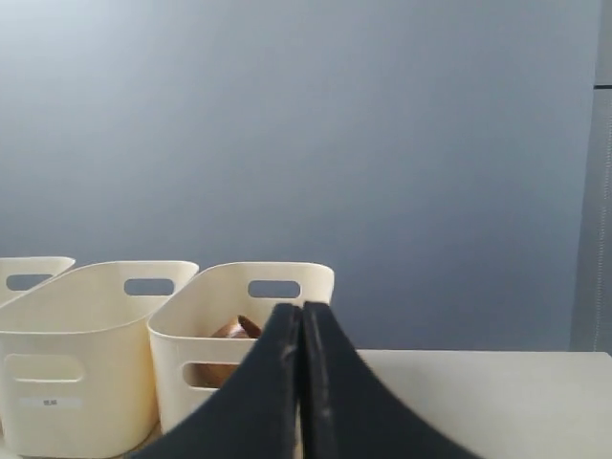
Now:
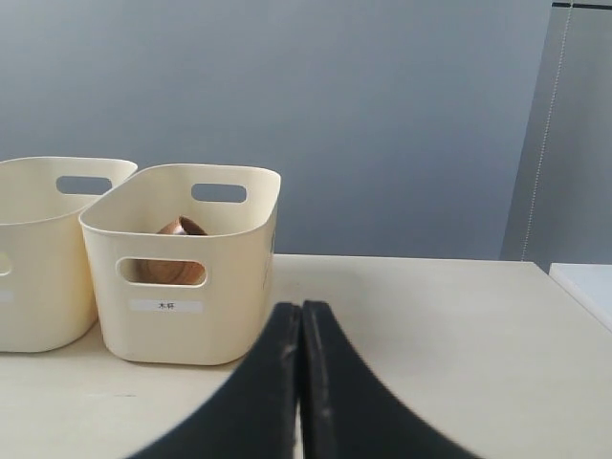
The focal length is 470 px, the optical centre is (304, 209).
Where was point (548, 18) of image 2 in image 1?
[588, 103]
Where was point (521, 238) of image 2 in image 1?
[593, 324]
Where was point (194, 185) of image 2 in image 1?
[251, 283]
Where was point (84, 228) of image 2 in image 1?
[151, 333]
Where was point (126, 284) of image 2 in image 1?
[188, 388]
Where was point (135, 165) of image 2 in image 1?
[196, 266]
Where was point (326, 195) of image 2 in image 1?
[379, 284]
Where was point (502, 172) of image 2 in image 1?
[562, 255]
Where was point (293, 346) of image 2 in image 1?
on the gripper
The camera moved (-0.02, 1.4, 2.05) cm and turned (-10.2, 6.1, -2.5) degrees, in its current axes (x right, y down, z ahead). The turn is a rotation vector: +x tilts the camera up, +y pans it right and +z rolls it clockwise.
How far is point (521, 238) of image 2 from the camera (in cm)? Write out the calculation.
In image 1: (593, 324)
Lens distortion: small
Without the rotation = (593, 324) rotated by (10.2, -6.1, 2.5) degrees = (518, 245)
Parallax in y = 245 − 238 = 7 px, too small to triangulate
Depth ≈ 100.5 cm
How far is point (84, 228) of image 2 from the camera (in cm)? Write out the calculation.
In image 1: (151, 333)
Lens distortion: small
Without the rotation = (151, 333) rotated by (10.2, -6.1, 2.5) degrees = (95, 242)
Parallax in y = 242 − 228 = 14 px
Pixels from centre = 242 − 209 = 33 px
Depth = (focal length × move down − pixels from centre × move ahead) ÷ parallax = (470 × 1.4 − 33 × 2.05) ÷ 14 = (658 − 67.65) ÷ 14 = 590.35 ÷ 14 = 42.2 cm
